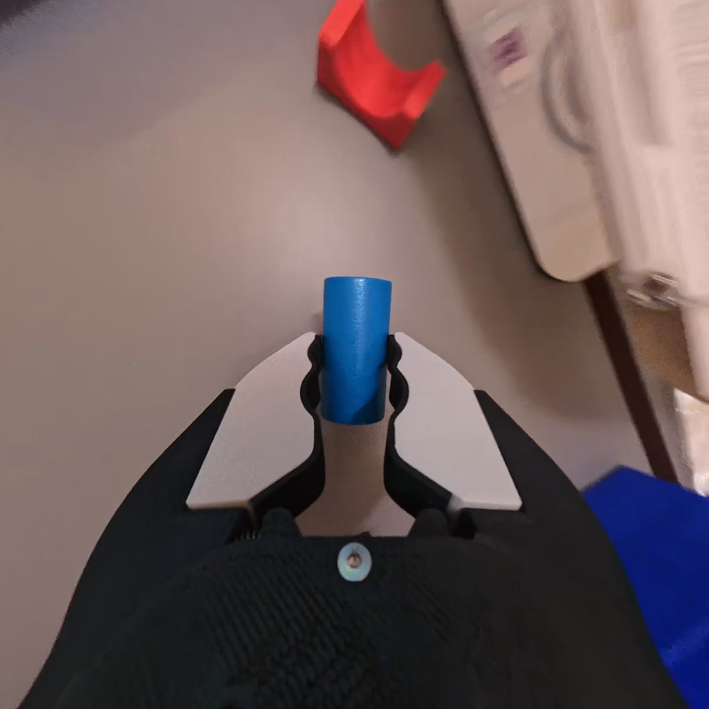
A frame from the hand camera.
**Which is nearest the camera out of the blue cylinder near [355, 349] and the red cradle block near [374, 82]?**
the blue cylinder

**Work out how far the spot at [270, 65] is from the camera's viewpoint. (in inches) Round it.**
~7 in

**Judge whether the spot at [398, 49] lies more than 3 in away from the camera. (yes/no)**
yes

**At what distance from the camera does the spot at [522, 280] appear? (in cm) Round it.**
~22 cm

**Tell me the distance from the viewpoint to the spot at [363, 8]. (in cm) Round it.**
~15 cm

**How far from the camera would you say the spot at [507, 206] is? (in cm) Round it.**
~21 cm

